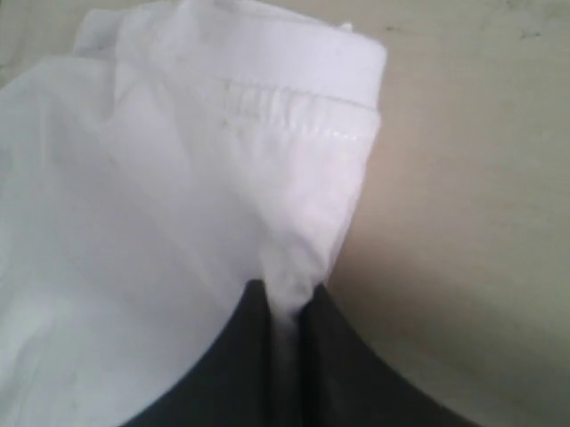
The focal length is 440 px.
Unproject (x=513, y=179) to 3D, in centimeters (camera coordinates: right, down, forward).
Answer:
(4.8, -0.4, 9.2)

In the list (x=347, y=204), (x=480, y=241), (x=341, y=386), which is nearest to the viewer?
(x=341, y=386)

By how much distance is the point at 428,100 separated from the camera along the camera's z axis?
102mm

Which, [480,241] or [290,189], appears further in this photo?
[290,189]

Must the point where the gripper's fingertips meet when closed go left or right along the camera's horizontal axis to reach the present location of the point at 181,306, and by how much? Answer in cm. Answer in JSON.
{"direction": "left", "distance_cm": 3.4}

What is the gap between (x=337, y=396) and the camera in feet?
0.22

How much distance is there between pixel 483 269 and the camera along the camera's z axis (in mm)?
93

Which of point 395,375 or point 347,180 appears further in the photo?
point 347,180

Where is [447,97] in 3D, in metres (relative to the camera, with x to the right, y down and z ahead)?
(0.037, -0.022, 0.100)

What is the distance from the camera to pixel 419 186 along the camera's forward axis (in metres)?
0.10

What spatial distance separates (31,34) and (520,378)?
282 millimetres

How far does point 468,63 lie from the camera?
3.86 inches

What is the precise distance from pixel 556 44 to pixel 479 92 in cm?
1.6

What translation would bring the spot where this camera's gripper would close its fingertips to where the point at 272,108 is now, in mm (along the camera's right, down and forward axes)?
(-5, -59, 5)

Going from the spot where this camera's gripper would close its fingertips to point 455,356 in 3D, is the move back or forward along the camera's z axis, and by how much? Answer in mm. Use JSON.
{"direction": "back", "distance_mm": 25}

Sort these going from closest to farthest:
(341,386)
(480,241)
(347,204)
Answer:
1. (341,386)
2. (480,241)
3. (347,204)

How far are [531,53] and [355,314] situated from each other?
7.0cm

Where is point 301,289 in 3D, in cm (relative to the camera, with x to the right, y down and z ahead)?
(0.4, 2.3, 10.8)

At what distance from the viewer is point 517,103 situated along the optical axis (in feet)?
0.30

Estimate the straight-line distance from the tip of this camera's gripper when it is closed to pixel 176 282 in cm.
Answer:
4.4

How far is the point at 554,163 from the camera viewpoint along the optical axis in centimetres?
8.8

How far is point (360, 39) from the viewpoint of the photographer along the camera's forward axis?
0.12 meters

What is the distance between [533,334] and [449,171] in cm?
3.7

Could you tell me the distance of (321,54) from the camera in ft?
0.40

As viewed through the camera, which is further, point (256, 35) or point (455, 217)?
point (256, 35)

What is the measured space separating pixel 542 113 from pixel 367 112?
0.129 ft
